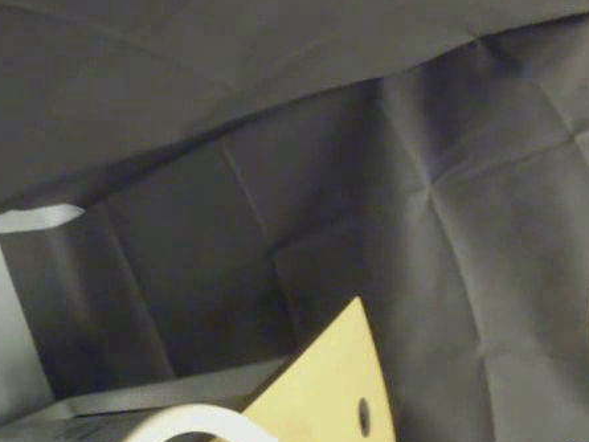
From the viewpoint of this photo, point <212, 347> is 44 inches away.
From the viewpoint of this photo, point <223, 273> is 44 inches away.
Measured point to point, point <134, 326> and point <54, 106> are 33 inches apart.
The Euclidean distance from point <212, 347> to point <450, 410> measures 27 inches.
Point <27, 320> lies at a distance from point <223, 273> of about 23 inches.
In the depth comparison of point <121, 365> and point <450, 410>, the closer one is point <450, 410>.
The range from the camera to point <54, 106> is 22 inches.
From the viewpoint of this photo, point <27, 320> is 38 inches away.
